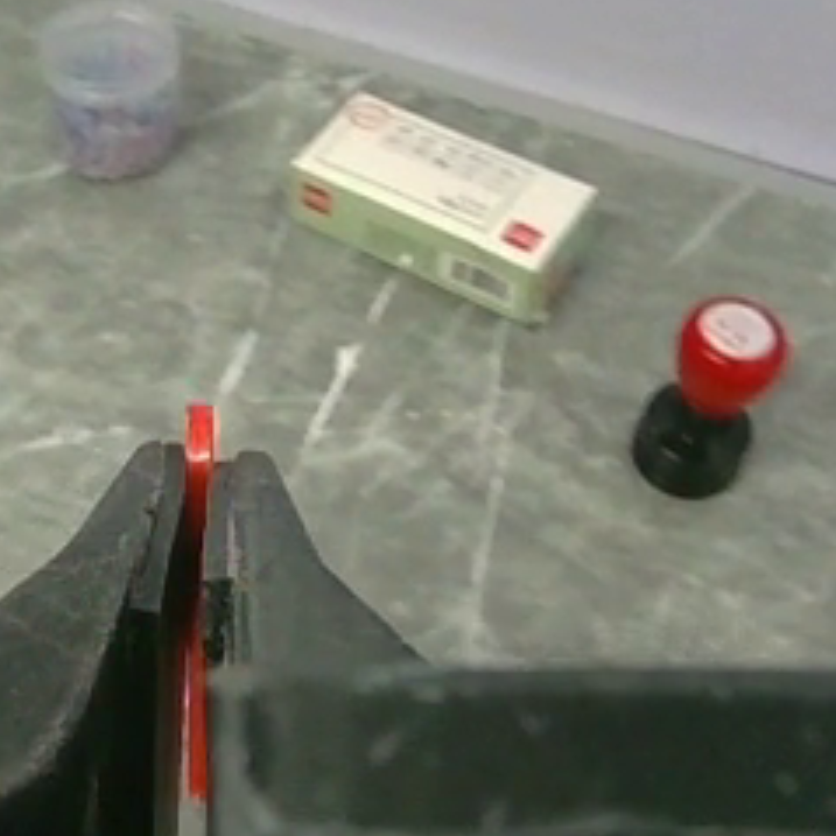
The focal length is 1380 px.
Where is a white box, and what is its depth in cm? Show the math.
Location: (445, 204)
Edge pixels: (301, 150), (579, 264)
Apparent span = √((579 − 301)² + (264 − 150)²) = 300 px
True span ≈ 12.1 cm
Distance from the camera = focal length × true span ÷ apparent span = 1380 × 12.1 ÷ 300 = 55.7 cm
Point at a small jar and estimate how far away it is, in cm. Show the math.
Location: (113, 85)
Edge pixels: (111, 5), (111, 180)
Apparent span = 180 − 5 = 175 px
True span ≈ 7.5 cm
Distance from the camera = focal length × true span ÷ apparent span = 1380 × 7.5 ÷ 175 = 59.1 cm
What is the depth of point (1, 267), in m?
0.57
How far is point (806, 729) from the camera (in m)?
0.03
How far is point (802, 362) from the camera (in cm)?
54.1
